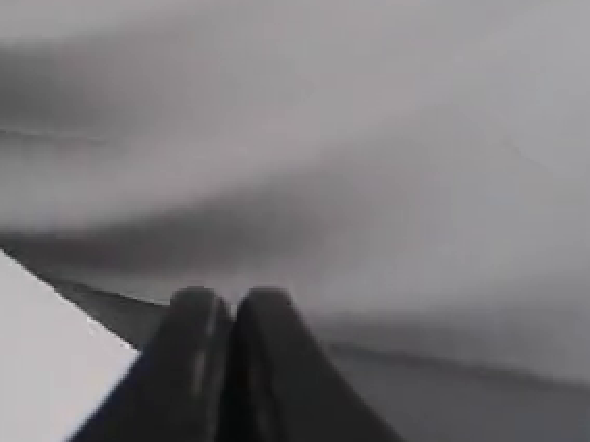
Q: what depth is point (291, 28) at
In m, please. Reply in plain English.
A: About 0.453 metres.
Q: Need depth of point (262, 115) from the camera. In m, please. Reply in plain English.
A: Roughly 0.478 metres.
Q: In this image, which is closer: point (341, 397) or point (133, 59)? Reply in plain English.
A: Point (341, 397), by the look of it.
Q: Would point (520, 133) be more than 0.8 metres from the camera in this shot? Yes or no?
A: No
